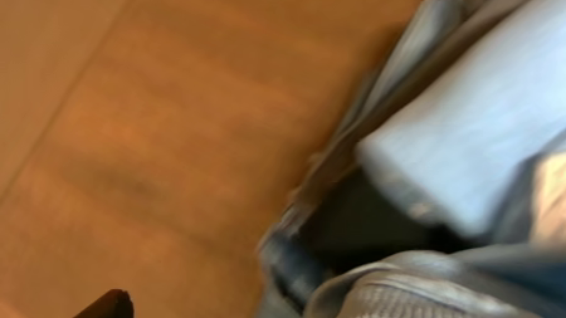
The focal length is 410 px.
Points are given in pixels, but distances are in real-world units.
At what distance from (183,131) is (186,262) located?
92 mm

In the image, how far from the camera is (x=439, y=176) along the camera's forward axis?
127 mm

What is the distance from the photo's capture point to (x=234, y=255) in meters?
0.261

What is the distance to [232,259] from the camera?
261mm

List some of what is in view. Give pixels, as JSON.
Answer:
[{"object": "grey ribbed hem", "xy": [430, 306]}]

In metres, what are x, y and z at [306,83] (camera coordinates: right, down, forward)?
(0.015, -0.052, 0.289)

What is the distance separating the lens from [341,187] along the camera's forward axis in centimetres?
14.7

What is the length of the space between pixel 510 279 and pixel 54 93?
1.063 feet

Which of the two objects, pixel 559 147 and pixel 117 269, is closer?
pixel 559 147

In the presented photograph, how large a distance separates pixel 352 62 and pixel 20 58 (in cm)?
27.0

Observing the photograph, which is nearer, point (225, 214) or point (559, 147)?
point (559, 147)

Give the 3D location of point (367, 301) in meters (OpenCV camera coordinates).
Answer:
(0.021, 0.035, 0.101)

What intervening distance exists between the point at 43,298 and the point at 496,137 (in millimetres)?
288

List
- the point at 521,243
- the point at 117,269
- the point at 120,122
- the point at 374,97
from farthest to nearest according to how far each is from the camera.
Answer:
the point at 120,122 → the point at 117,269 → the point at 374,97 → the point at 521,243

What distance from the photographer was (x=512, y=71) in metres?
0.127

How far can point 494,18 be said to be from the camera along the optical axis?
0.531 feet

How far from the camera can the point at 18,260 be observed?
0.904 ft

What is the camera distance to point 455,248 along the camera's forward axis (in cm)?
13.8
